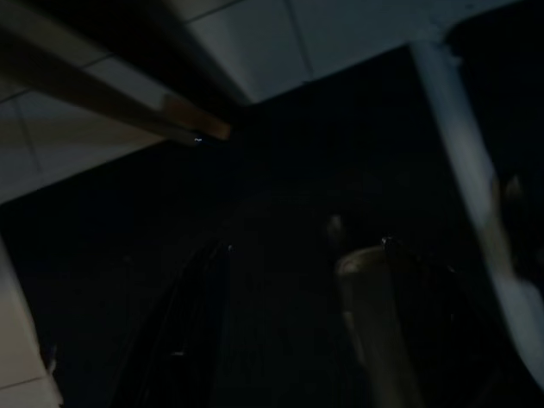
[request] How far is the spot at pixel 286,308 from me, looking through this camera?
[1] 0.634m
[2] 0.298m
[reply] 1
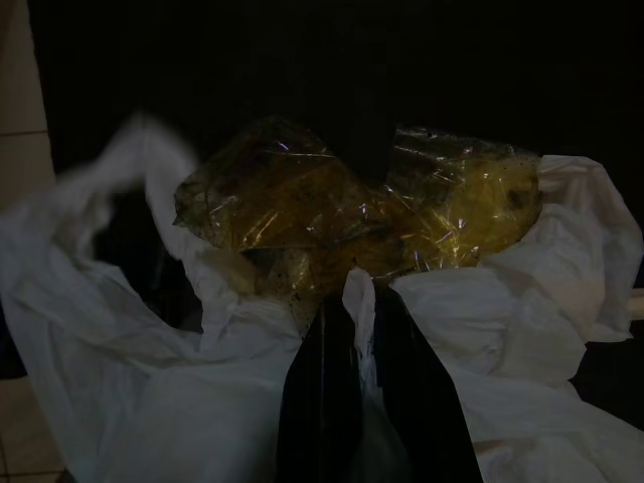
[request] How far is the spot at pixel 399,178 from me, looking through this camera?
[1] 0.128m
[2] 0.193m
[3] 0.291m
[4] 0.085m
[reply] 1
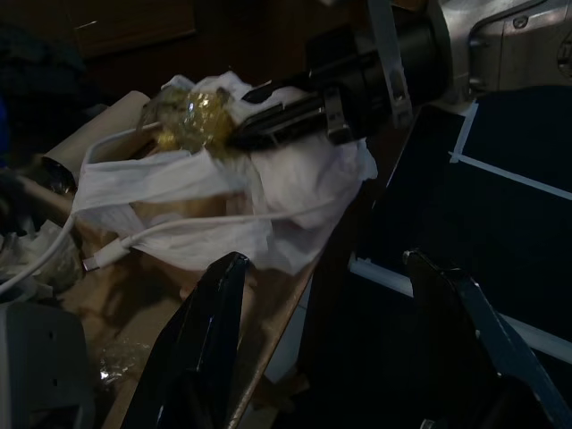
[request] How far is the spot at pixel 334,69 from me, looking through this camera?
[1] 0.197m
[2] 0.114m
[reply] 1
